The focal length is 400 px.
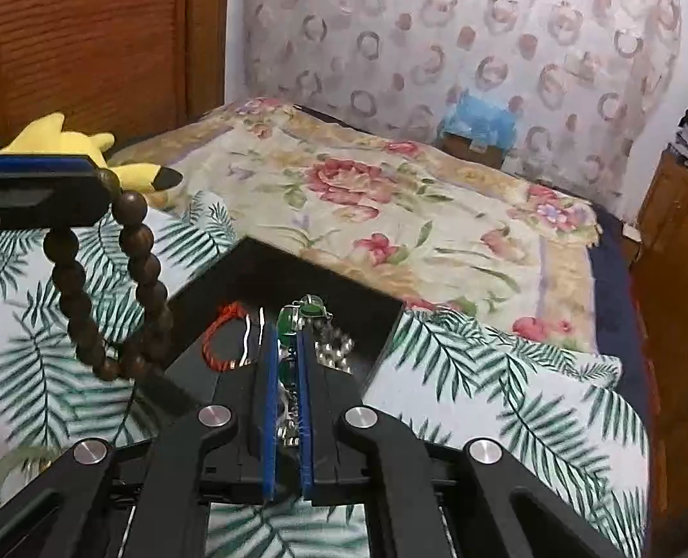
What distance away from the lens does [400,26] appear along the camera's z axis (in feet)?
5.41

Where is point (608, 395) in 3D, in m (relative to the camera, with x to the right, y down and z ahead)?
(0.233, 0.105, 0.281)

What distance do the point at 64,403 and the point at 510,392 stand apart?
32.2 cm

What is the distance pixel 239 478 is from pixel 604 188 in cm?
212.9

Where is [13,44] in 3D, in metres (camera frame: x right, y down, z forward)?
(-0.760, -0.540, 0.567)

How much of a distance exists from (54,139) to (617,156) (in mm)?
2161

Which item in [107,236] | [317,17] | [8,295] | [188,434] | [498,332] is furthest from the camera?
[317,17]

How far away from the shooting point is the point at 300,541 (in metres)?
0.19

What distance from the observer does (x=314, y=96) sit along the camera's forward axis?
203.1cm

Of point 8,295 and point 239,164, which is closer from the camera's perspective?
point 8,295

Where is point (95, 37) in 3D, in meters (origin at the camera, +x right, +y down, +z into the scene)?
(-0.667, -0.662, 0.788)

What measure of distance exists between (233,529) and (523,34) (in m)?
2.01

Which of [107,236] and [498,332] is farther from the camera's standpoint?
[498,332]

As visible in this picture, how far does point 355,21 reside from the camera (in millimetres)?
1702

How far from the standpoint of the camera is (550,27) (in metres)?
1.39

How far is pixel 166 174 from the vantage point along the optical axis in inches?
29.10

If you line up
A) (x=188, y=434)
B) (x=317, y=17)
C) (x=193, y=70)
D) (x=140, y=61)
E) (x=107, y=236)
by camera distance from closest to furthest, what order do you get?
(x=188, y=434)
(x=107, y=236)
(x=140, y=61)
(x=193, y=70)
(x=317, y=17)

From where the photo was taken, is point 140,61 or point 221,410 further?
point 140,61

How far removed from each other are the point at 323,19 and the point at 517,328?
5.905 ft

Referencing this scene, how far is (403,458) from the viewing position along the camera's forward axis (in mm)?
71

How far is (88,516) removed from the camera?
4.8cm

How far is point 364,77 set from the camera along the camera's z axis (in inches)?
73.85

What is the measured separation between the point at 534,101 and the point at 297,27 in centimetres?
128.7
